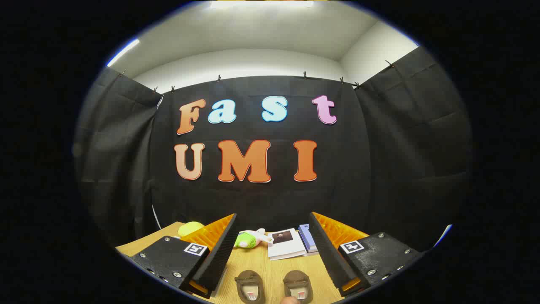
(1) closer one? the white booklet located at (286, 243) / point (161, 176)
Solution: The white booklet located at (286, 243)
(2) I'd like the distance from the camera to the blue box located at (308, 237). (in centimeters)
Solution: 51.2 centimeters
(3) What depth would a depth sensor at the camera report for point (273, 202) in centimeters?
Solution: 87.4 centimeters
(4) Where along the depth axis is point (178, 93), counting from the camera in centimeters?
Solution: 100.4 centimeters
